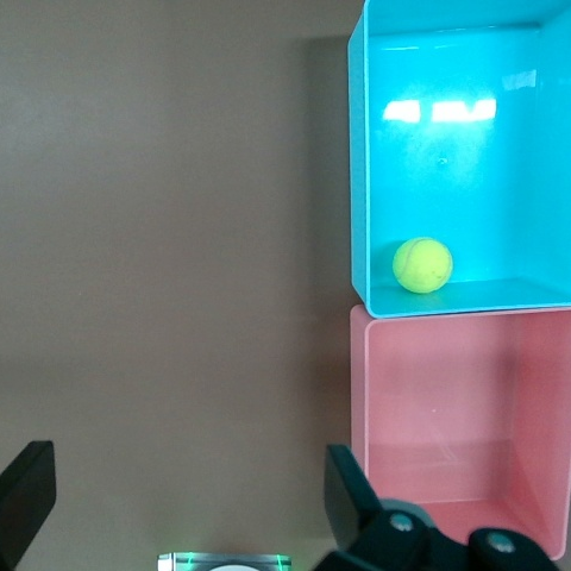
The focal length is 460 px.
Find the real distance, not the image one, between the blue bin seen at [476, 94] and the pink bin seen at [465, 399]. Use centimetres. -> 38.8 cm.
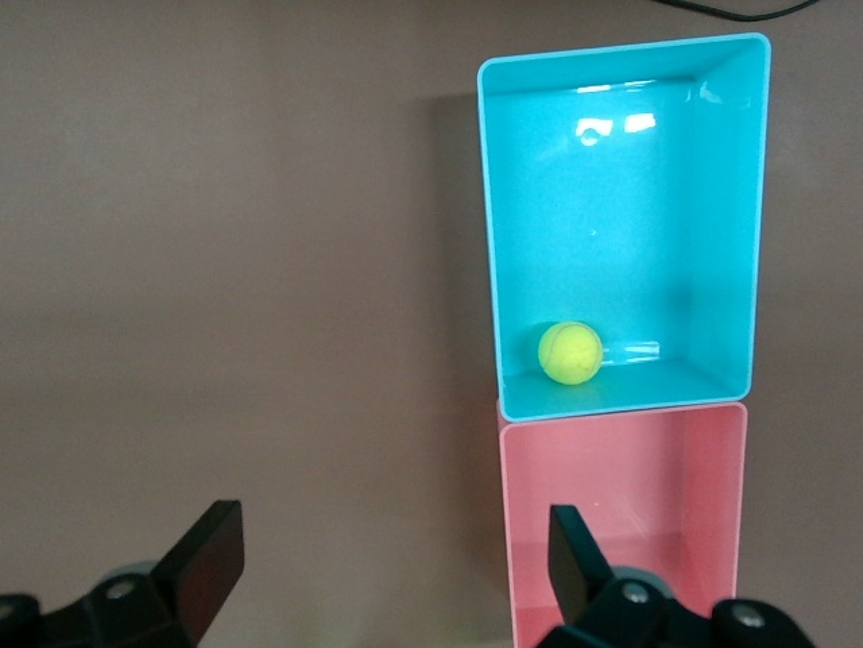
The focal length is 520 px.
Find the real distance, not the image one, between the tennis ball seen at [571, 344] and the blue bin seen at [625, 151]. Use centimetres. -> 20.9 cm.
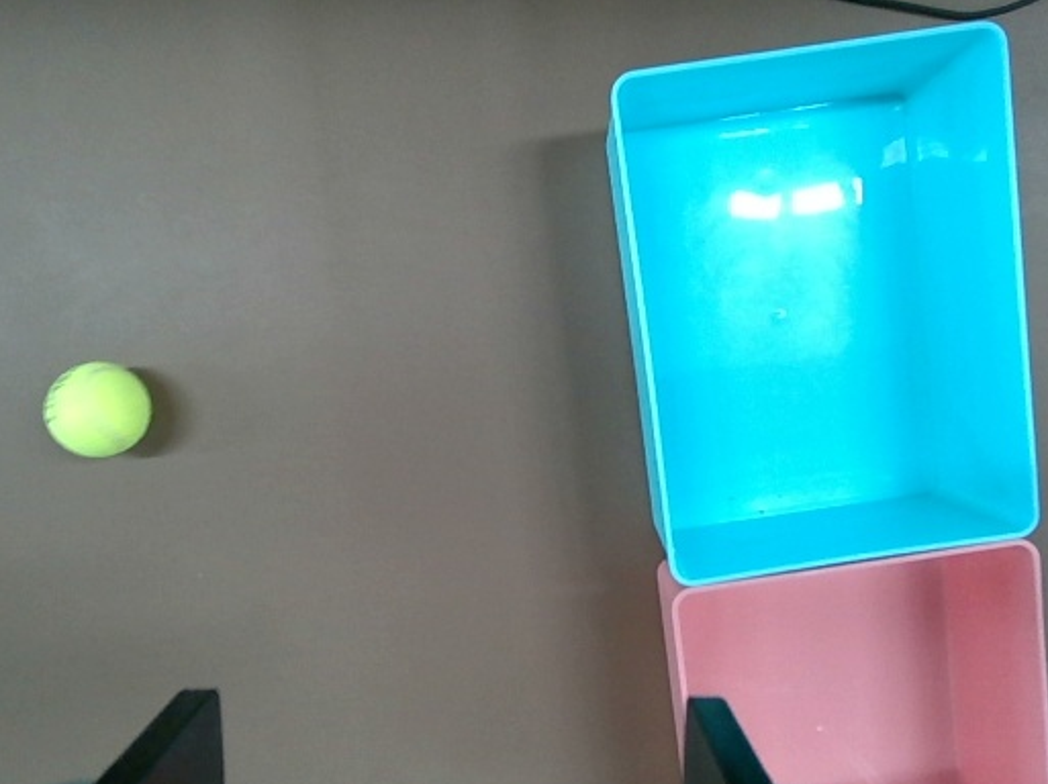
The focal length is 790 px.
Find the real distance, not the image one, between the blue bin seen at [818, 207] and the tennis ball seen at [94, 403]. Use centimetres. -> 53.7 cm.
